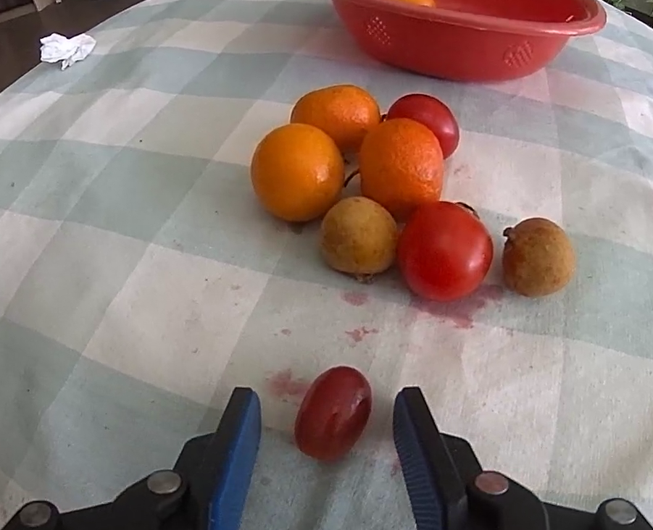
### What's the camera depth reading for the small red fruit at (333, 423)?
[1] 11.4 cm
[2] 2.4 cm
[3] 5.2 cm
1

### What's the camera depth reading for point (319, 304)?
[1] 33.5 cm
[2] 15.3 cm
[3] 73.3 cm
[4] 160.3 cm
2

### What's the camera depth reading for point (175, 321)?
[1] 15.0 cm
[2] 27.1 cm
1

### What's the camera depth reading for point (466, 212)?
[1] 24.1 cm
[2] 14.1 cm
2

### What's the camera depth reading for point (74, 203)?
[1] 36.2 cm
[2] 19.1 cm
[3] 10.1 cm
2

